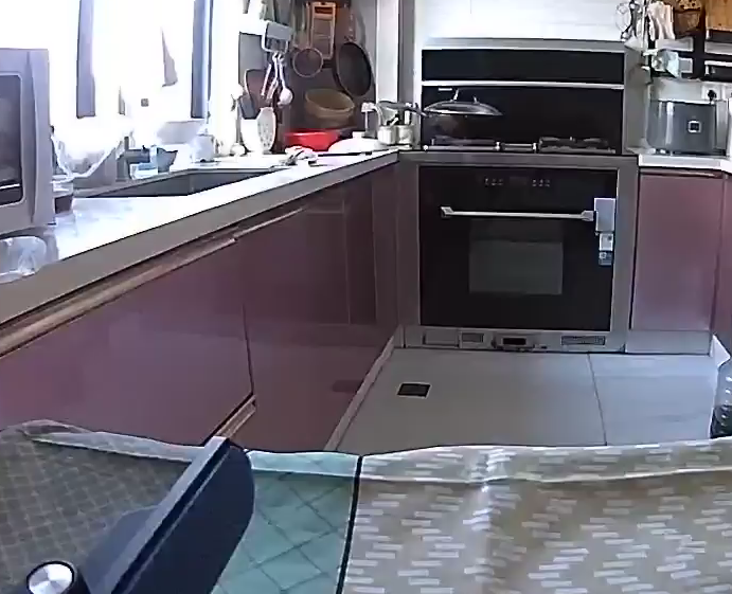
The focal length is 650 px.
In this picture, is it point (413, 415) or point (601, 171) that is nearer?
point (413, 415)

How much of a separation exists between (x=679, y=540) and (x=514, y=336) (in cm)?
224.3

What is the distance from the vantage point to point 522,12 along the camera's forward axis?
2.672m

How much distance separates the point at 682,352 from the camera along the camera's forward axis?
2.369 m

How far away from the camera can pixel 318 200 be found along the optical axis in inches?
64.77

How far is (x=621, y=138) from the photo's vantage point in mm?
2570

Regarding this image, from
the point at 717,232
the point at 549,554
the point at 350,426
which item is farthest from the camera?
the point at 717,232

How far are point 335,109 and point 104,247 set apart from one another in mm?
2142

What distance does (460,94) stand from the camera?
269.6 centimetres

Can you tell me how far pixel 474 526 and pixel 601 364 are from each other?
2.162 m

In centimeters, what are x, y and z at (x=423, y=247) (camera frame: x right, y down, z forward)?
(21.9, -19.1, 250.4)

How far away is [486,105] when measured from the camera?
2578 millimetres

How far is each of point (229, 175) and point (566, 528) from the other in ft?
5.305

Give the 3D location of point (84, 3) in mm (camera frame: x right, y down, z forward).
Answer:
(-827, -775, 1568)

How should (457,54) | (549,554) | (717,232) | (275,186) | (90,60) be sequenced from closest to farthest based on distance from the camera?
(549,554)
(275,186)
(90,60)
(717,232)
(457,54)

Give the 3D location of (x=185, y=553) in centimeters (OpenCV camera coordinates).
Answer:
(-2.9, 3.8, 9.1)

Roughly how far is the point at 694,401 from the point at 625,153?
99.8cm

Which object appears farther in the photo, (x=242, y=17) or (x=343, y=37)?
(x=343, y=37)

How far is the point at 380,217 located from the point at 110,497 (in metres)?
2.040

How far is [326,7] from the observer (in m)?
2.701

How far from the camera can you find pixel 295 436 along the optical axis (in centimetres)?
148.7

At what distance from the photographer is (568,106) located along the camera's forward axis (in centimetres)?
258.9

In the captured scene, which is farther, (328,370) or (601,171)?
(601,171)
